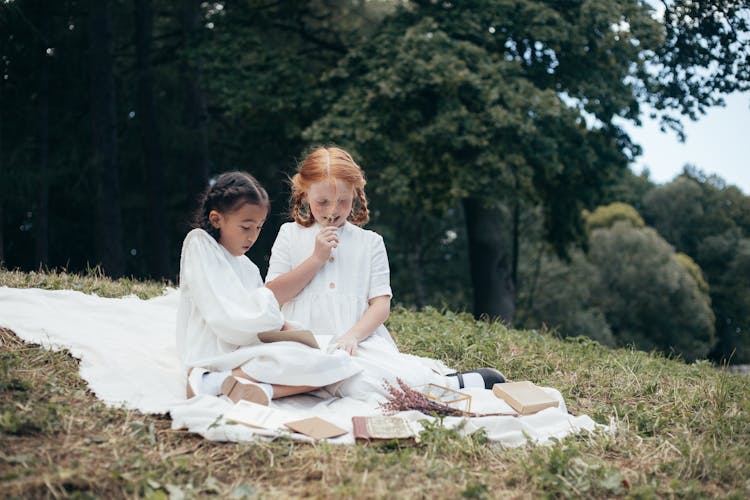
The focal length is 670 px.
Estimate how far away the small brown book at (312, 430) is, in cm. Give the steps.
Edge pixels: (285, 424), (347, 432)
True size ≈ 29.9 cm
Size in pixels = √((347 - 285)² + (432 - 424)²) = 63 px
Depth = focal length · true size / size in pixels = 670 · 29.9 / 63 = 318.0 cm
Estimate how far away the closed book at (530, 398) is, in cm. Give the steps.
Edge pixels: (492, 389), (559, 404)
True size ≈ 39.4 cm
Size in pixels = √((559 - 492)² + (404 - 389)²) = 69 px
Depth = focal length · true size / size in pixels = 670 · 39.4 / 69 = 382.6 cm
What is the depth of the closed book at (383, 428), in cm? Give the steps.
Edge pixels: (352, 427), (412, 427)
True size ≈ 28.5 cm
Size in pixels = 412 - 352 = 60 px
Depth = focal length · true size / size in pixels = 670 · 28.5 / 60 = 318.2 cm
